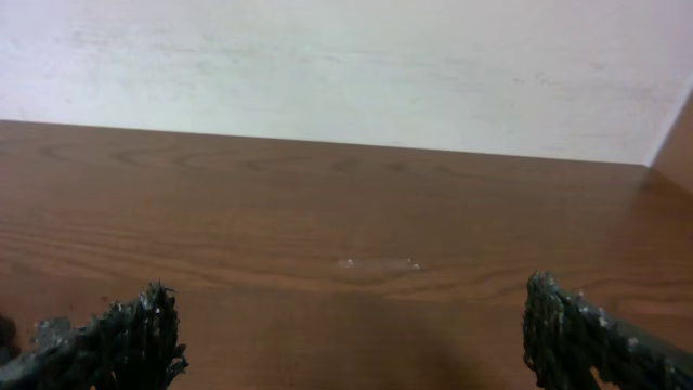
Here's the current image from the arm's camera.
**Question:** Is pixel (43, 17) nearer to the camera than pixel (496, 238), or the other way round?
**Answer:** Pixel (496, 238).

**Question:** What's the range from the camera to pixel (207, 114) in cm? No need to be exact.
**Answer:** 59 centimetres.

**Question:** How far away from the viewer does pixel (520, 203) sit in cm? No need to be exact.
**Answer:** 47 centimetres.

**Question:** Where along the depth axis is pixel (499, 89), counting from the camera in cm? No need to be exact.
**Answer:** 55 centimetres.

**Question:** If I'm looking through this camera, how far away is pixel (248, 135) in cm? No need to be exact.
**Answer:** 61 centimetres.

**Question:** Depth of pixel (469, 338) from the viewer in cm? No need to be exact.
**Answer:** 29 centimetres.

